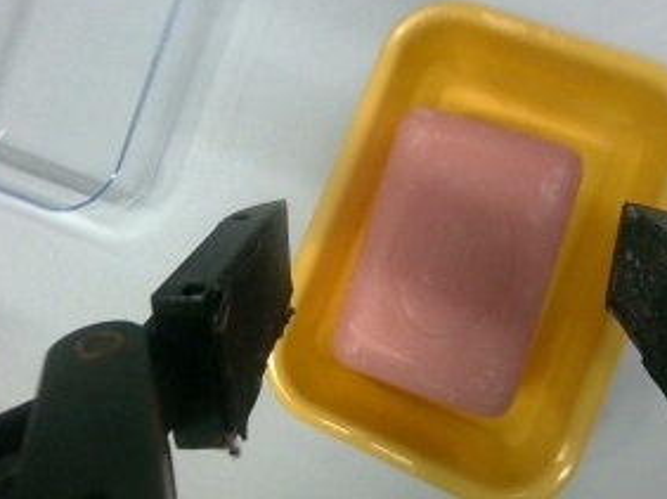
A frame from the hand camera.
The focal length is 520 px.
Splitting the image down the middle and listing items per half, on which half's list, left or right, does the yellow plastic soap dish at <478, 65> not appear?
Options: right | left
left
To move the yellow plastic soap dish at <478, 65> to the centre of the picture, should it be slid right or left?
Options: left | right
left
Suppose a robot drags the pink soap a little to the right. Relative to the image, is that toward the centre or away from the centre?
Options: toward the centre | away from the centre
away from the centre
